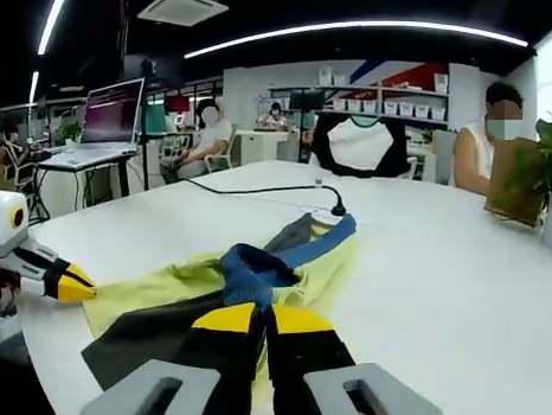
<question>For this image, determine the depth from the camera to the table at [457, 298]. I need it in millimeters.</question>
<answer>261 mm.</answer>
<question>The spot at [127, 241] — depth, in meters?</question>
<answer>0.39 m.</answer>
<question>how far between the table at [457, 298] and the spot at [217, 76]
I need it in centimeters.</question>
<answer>729 cm.</answer>
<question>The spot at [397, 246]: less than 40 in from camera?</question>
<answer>Yes.</answer>
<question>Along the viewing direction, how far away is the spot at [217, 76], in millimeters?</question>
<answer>6196 mm.</answer>
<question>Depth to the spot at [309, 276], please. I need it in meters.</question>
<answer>0.31 m.</answer>
